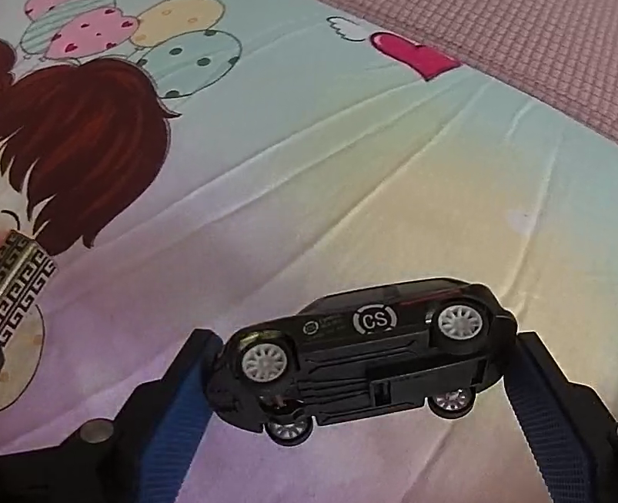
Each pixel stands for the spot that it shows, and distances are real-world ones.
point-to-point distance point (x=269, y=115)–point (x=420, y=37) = 4.9 inches.
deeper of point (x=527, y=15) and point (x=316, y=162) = Point (x=527, y=15).
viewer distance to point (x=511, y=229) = 7.3 inches.
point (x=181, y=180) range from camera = 8.1 inches.
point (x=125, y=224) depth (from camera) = 7.7 inches.
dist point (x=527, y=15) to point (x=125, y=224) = 11.4 inches.
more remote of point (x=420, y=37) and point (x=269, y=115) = Point (x=420, y=37).
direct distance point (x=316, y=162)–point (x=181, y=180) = 2.4 inches.
